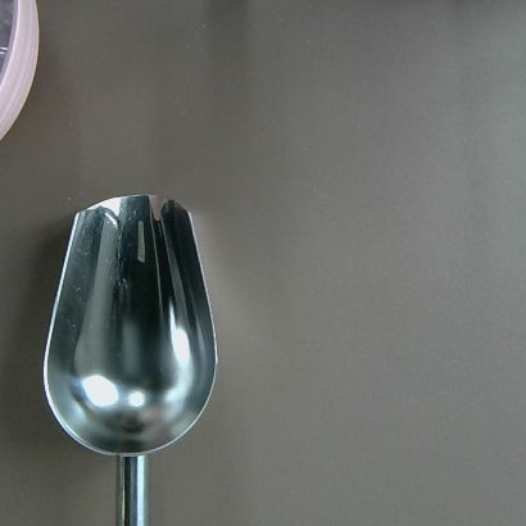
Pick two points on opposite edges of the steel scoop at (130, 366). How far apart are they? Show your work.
Actual span ≈ 15.1 cm
Edge pixels: (116, 458), (156, 197)
Apparent span = sqrt((156 - 116)^2 + (458 - 197)^2) = 264 px
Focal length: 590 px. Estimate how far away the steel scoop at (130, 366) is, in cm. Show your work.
Depth = focal length * actual span / apparent span = 590 * 15.1 / 264 = 33.7 cm
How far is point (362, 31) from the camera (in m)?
0.367
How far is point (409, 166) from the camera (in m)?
0.362
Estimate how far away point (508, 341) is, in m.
0.354
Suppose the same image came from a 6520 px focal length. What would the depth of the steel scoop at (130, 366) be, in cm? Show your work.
Depth = focal length * actual span / apparent span = 6520 * 15.1 / 264 = 372.9 cm
